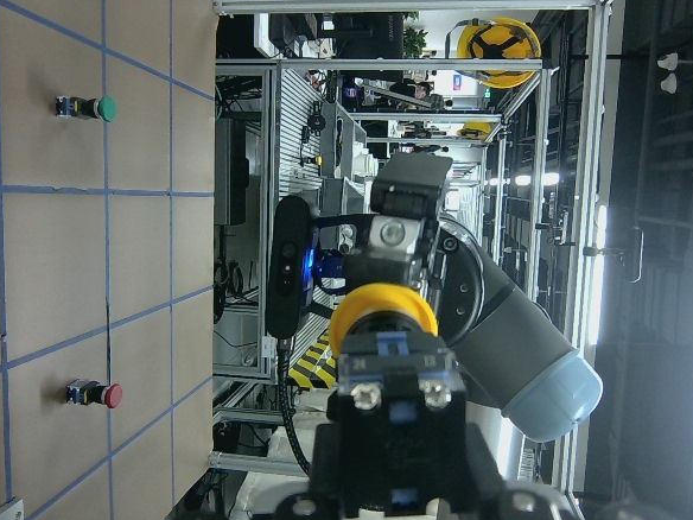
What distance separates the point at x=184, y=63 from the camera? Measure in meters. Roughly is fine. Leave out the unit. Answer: 1.2
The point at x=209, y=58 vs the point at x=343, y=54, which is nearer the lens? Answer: point at x=209, y=58
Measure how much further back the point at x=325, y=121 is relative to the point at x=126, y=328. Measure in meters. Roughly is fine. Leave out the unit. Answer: 1.5
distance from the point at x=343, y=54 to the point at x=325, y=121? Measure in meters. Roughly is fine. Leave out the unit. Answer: 0.3
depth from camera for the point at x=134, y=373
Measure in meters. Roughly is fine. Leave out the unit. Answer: 1.1
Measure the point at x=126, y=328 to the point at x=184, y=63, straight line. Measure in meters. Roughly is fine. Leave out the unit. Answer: 0.6
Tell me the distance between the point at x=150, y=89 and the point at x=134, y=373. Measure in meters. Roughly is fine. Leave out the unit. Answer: 0.6
